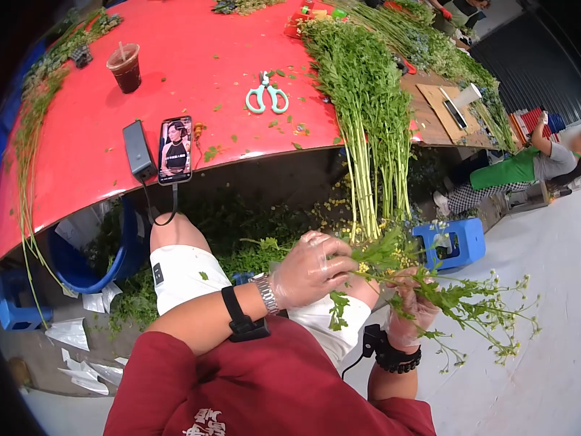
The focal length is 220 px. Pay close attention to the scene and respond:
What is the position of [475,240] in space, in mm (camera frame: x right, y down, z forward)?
(1238, 139, 1120)

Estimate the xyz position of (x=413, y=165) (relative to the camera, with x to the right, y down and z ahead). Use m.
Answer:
(1.054, -0.469, 1.698)

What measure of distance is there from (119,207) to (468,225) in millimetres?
1836

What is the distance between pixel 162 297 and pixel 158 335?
0.237m

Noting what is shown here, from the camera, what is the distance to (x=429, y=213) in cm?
162.0

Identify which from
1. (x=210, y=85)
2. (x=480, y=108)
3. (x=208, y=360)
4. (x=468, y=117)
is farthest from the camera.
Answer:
(x=480, y=108)

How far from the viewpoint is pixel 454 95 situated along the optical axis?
0.864m

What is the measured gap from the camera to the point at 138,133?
1.157 ft

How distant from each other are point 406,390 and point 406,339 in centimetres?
15.7

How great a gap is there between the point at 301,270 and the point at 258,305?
88mm

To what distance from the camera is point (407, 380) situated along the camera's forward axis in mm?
291

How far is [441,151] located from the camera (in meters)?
1.812

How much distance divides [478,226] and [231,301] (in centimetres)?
162.2

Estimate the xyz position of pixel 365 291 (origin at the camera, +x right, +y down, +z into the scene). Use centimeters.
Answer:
(24.8, 25.0, 69.6)

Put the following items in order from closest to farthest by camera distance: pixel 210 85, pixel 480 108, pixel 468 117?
pixel 210 85 → pixel 468 117 → pixel 480 108

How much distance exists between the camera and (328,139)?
20.82 inches

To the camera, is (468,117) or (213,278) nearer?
(213,278)

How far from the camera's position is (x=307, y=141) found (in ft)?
1.672

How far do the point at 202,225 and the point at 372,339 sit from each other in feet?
3.057

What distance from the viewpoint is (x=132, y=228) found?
0.701 metres

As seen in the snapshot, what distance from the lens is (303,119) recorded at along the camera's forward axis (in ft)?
1.729

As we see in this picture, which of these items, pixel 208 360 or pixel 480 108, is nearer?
pixel 208 360

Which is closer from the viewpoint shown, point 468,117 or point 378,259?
point 378,259
